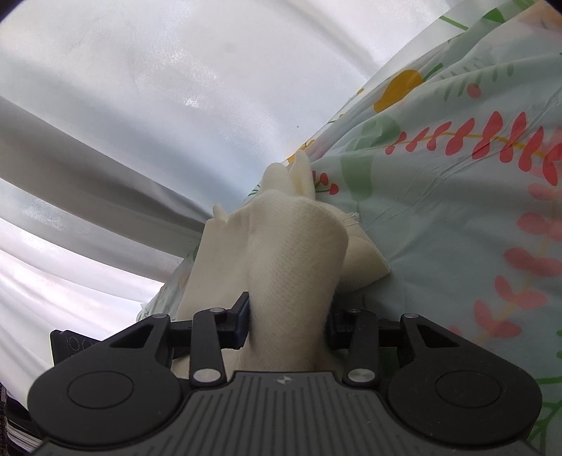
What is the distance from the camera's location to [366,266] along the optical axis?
12.9 cm

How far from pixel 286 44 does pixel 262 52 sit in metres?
0.029

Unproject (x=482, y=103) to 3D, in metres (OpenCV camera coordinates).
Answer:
(0.117, -0.078, 0.106)

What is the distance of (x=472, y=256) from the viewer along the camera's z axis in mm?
102

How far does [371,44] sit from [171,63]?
0.235m

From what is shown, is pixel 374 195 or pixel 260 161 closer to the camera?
pixel 374 195

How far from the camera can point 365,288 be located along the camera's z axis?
143 mm

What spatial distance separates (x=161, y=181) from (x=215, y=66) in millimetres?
208

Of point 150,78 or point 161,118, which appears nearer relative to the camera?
point 150,78

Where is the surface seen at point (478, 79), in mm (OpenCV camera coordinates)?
(121, -97, 106)

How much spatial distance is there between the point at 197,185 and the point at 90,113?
0.700 ft

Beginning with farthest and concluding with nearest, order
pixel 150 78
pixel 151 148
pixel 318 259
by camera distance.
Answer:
pixel 151 148, pixel 150 78, pixel 318 259

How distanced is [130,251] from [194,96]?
387mm

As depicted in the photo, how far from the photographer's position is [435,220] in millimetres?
126

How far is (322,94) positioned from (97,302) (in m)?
0.916

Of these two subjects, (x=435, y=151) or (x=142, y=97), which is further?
(x=142, y=97)

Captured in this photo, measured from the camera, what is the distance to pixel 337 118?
0.959 ft

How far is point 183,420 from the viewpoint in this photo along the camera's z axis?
40mm

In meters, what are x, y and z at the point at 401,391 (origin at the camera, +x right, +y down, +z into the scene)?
(0.027, 0.035, 0.047)

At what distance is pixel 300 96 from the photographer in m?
0.296

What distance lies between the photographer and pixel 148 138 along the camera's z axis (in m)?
0.318

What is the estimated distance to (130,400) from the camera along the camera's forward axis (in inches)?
1.64

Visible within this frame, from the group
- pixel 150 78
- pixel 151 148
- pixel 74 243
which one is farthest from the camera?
pixel 74 243
